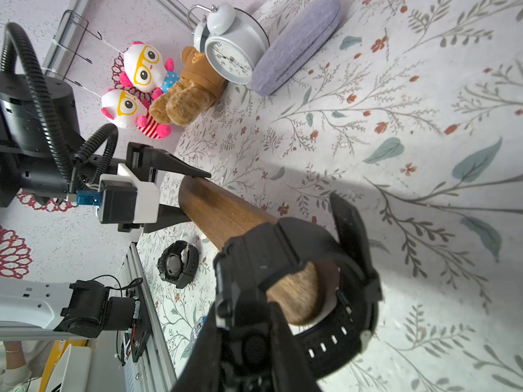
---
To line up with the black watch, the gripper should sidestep left.
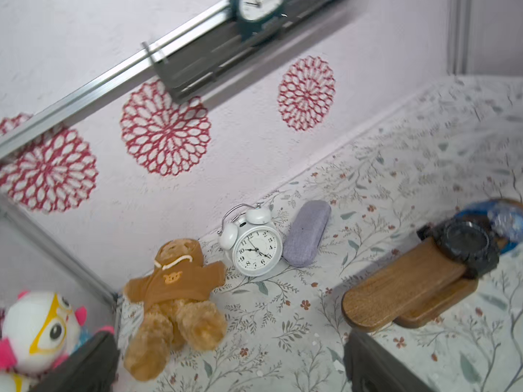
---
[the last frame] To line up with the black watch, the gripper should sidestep right.
